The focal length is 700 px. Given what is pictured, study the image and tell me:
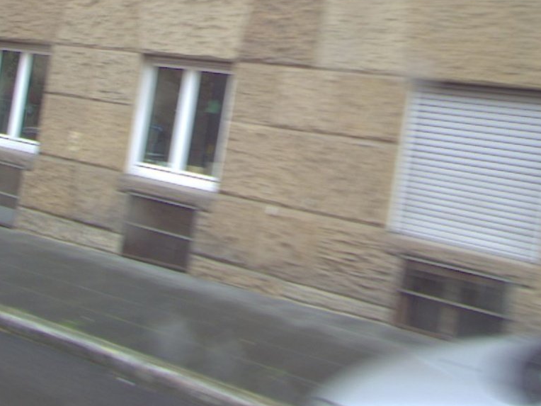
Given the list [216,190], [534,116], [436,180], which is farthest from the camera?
[216,190]

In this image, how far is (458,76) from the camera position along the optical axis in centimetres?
624

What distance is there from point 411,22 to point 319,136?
139cm

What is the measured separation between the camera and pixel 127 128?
27.3 feet

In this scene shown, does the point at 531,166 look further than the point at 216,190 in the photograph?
No

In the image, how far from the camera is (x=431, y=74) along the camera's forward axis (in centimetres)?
639

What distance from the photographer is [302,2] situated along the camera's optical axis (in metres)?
7.09

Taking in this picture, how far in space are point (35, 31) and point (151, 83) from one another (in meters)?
2.04

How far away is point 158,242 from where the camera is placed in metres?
8.23

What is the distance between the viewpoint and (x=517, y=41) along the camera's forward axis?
19.6ft

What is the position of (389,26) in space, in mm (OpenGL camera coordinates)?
(1145, 1631, -6598)

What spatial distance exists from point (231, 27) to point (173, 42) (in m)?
0.80

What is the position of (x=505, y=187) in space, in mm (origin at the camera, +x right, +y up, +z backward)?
(2081, 133, -6143)

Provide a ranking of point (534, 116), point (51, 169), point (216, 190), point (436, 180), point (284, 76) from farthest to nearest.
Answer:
point (51, 169) > point (216, 190) > point (284, 76) > point (436, 180) > point (534, 116)

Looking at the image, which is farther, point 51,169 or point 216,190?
point 51,169

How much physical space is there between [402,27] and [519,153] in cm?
157

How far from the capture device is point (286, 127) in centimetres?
716

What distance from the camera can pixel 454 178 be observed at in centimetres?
638

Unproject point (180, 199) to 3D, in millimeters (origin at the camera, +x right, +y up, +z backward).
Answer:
(-1004, 46, -7847)

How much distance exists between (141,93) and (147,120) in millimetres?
318

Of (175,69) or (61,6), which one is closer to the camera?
(175,69)

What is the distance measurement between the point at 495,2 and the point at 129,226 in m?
4.68

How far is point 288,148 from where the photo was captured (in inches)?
281
